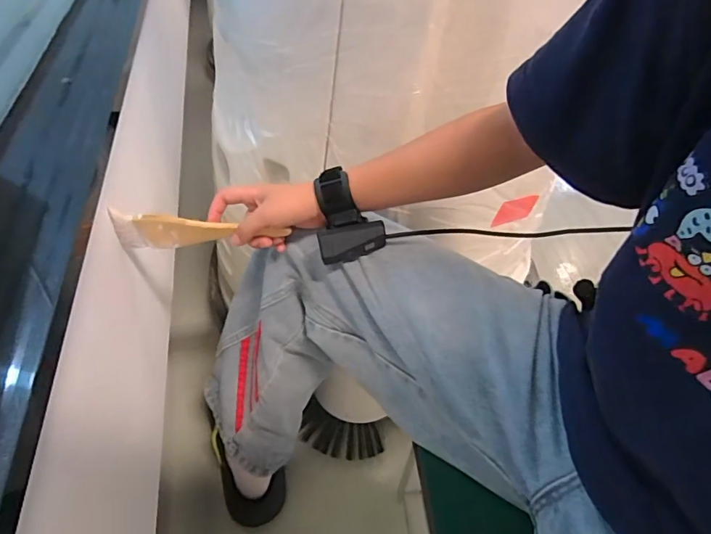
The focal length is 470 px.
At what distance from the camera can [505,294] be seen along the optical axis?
1.583 ft

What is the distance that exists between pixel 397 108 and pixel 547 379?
0.315 m

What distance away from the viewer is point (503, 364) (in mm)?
447

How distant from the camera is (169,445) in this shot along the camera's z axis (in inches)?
30.96

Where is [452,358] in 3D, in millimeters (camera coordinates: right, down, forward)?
(94, 88, 456)

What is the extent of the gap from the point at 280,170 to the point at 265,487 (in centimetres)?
46.4

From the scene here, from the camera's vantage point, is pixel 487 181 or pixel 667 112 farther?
pixel 487 181

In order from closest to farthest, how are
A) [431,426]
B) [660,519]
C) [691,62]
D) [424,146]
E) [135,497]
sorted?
[691,62], [660,519], [424,146], [431,426], [135,497]

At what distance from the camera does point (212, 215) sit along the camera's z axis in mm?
509

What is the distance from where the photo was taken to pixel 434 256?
0.507 metres

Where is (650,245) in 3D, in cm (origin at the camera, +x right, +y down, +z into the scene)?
(16.1, -1.2, 25.7)

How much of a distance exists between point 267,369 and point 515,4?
1.598 ft

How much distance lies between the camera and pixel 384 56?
48.2 centimetres

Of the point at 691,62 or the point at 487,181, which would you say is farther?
the point at 487,181

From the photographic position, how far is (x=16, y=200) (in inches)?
19.78

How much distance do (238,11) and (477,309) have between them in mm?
436

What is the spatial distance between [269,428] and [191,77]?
171.2 cm

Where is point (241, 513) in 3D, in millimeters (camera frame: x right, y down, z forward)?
(-169, 366, 699)

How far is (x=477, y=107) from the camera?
51.9 centimetres

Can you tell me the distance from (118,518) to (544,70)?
64.2 centimetres

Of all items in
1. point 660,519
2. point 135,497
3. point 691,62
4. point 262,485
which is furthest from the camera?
point 262,485

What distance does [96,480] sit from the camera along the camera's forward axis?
564mm

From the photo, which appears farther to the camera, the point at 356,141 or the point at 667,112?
the point at 356,141
